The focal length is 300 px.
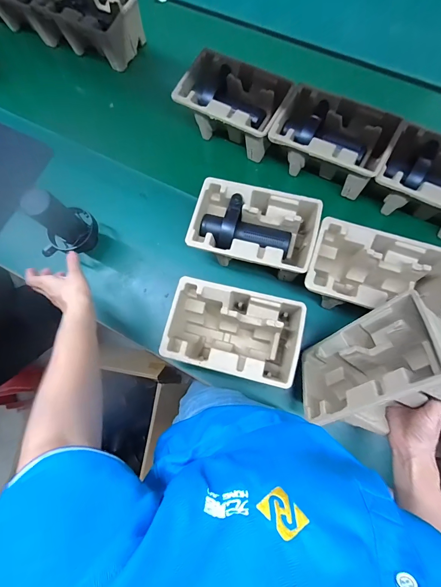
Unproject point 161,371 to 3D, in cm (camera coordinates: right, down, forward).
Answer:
(-19.1, 25.3, 96.9)

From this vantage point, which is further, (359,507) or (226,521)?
(359,507)

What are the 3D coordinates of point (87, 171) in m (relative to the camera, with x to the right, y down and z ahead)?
(-0.330, -0.304, 0.742)

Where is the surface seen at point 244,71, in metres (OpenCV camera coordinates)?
(0.051, -0.468, 0.630)

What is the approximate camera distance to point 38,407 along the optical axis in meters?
0.33

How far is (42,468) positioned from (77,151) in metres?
0.74

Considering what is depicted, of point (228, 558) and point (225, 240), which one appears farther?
point (225, 240)

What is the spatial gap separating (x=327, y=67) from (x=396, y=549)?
1133 mm

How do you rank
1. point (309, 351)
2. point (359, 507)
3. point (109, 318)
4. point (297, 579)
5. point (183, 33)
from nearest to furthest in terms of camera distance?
1. point (297, 579)
2. point (359, 507)
3. point (309, 351)
4. point (109, 318)
5. point (183, 33)

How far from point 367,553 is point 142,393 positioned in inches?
41.79

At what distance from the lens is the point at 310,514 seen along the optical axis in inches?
7.44

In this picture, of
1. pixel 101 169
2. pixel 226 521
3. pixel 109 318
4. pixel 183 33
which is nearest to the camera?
pixel 226 521

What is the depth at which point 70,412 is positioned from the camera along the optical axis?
334 millimetres

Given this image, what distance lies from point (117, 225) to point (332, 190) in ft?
1.64

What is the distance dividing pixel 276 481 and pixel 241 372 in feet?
0.93

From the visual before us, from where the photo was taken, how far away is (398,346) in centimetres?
44.5

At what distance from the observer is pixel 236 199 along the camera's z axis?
569mm

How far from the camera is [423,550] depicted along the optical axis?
0.20 meters

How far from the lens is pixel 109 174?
29.01 inches

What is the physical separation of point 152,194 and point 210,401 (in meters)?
0.49

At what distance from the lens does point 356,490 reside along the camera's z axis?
222mm

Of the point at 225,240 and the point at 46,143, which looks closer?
the point at 225,240

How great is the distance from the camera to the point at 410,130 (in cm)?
56.5
